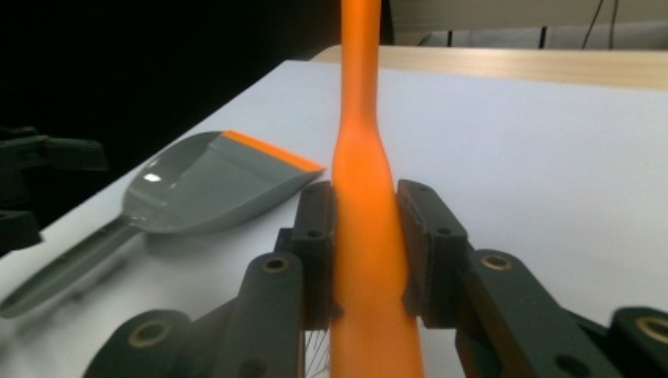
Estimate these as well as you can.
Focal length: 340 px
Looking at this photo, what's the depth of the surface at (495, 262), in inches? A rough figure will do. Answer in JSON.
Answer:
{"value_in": 3}
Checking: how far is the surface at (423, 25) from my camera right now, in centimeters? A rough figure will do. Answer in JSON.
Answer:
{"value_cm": 145}
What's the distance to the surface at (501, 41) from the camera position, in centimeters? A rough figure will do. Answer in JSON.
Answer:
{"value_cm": 160}
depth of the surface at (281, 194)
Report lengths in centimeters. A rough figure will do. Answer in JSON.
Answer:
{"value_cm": 29}
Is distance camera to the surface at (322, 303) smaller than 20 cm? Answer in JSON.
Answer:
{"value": true}
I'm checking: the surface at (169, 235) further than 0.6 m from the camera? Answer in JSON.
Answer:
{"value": false}
